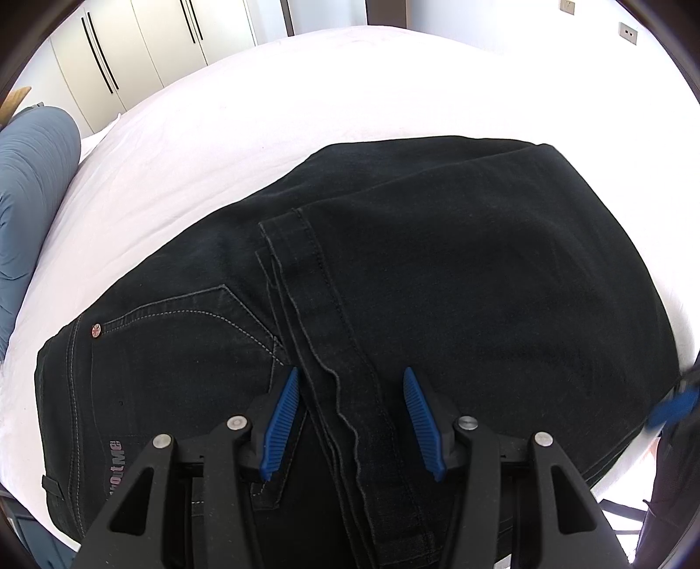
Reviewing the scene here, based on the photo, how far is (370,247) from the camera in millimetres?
134

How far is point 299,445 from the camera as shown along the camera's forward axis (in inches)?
4.25

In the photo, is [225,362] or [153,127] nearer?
[225,362]

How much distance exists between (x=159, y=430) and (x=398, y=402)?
13.4 centimetres

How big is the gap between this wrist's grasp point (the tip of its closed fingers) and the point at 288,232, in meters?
0.081

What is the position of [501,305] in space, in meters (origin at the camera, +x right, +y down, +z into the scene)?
(0.076, 0.002, 0.119)

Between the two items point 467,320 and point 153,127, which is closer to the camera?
point 467,320

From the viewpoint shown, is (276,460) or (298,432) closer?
(276,460)

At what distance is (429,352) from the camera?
115 millimetres

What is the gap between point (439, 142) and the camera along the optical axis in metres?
0.168

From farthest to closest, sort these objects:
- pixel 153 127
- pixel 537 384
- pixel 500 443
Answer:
1. pixel 153 127
2. pixel 537 384
3. pixel 500 443

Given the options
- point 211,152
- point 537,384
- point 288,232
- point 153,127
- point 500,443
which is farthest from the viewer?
point 153,127

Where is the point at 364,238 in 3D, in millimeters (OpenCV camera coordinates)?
(8, -32, 135)

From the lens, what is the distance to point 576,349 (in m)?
0.104

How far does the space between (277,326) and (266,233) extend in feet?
0.181

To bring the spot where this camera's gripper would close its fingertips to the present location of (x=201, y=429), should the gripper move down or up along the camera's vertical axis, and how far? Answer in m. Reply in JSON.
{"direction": "down", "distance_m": 0.031}

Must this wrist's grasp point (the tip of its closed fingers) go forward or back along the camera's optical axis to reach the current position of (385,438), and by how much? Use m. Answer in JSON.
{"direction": "back", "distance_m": 0.028}

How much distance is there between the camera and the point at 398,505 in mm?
89

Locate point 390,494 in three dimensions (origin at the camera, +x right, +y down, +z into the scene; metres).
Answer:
(0.018, 0.081, 0.091)

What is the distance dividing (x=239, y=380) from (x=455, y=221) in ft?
0.450

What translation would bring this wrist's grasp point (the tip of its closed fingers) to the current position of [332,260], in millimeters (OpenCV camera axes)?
(-7, -55, 5)

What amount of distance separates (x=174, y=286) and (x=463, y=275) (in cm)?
16.8

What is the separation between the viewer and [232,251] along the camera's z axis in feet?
0.485

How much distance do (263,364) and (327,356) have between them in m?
0.033

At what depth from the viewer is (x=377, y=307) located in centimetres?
12.5

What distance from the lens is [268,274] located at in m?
0.138

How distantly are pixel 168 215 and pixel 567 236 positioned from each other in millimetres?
324
